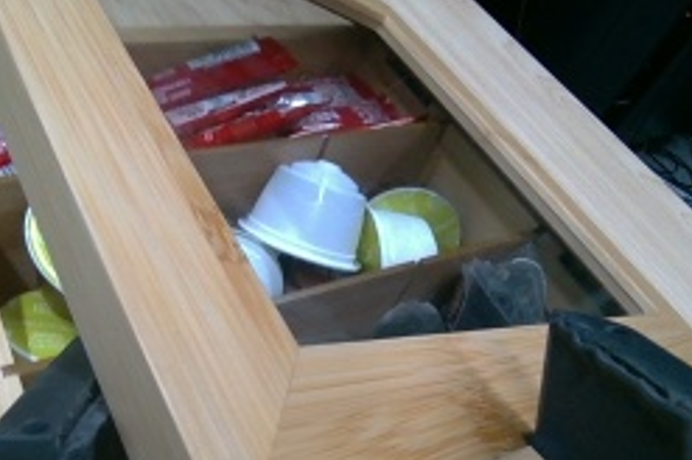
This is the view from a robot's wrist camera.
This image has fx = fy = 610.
how wide would u say the cup near (x=303, y=217) is
Answer in cm. Just the number. -> 4.0
I want to know how far the cup near (x=303, y=217) is from the camera. Answer in cm. Just the number. -> 22.8
